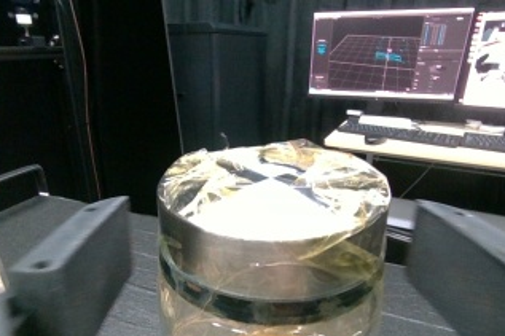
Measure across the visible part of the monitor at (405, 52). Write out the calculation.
Real size ≈ 67.3 cm
Edges: (312, 49), (465, 55)
Size in pixels = √((465 − 312)² + (55 − 49)²) = 153 px
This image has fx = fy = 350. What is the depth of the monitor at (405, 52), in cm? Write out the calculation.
Depth = focal length × real size ÷ size in pixels = 350 × 67.3 ÷ 153 = 154.0 cm
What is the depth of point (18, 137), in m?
1.252
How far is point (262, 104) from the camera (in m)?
2.091
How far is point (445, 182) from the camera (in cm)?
167.1
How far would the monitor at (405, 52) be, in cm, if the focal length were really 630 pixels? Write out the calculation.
Depth = focal length × real size ÷ size in pixels = 630 × 67.3 ÷ 153 = 277.1 cm
